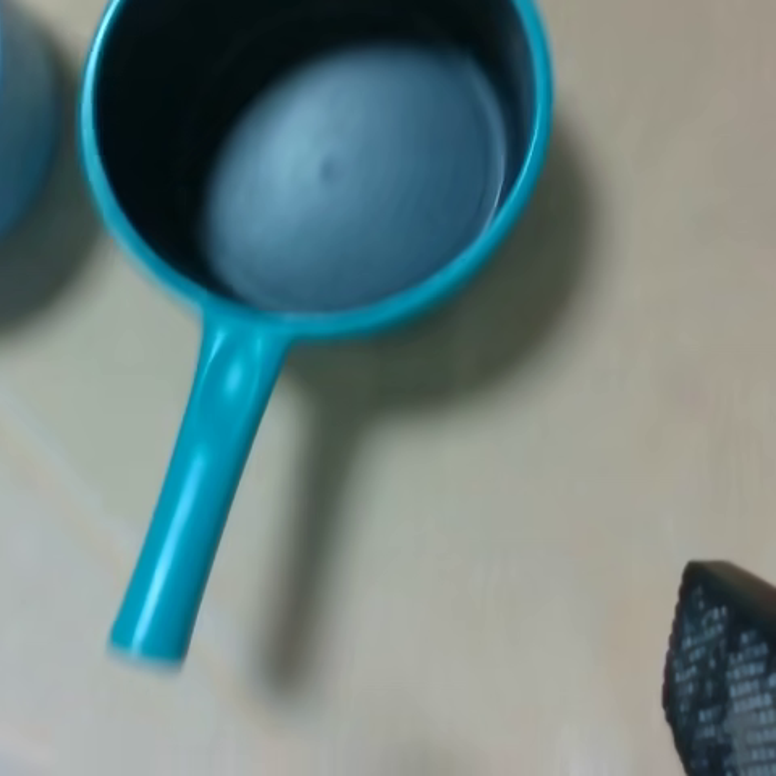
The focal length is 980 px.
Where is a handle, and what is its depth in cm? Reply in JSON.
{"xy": [243, 356], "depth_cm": 21.2}
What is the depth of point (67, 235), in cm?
29.9
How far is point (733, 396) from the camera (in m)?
0.263
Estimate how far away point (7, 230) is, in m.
0.297
